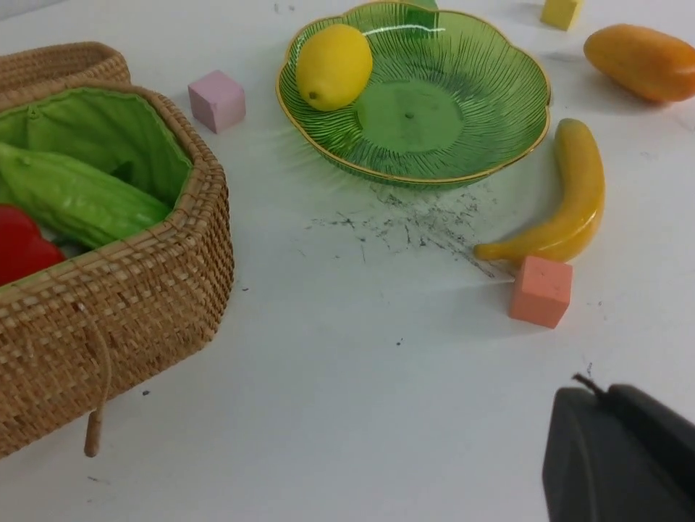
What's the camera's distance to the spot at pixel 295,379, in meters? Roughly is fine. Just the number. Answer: 0.44
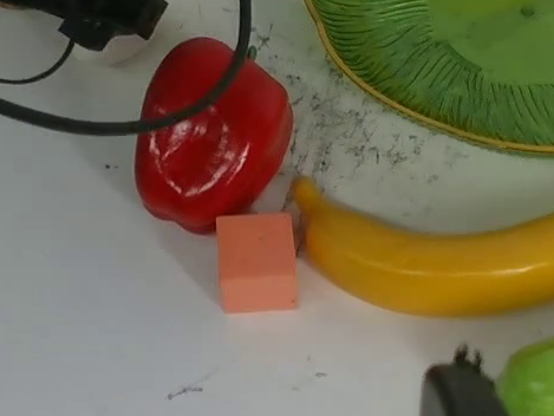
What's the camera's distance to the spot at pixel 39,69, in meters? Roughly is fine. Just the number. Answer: 0.62
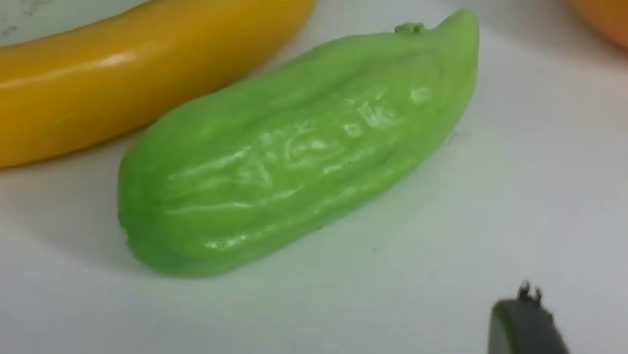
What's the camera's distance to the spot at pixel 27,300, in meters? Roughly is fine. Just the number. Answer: 0.26
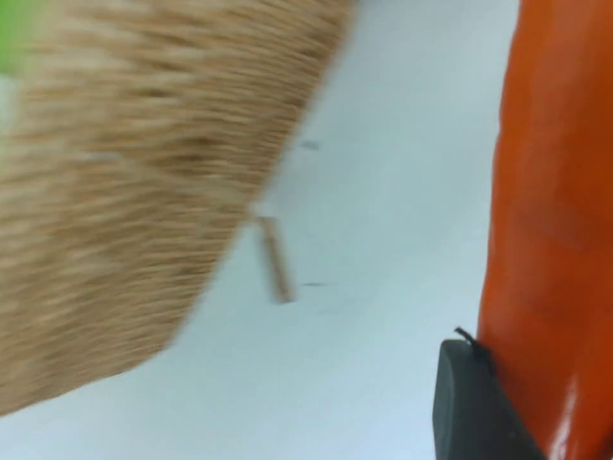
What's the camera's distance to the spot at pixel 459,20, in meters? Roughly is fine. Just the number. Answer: 0.22
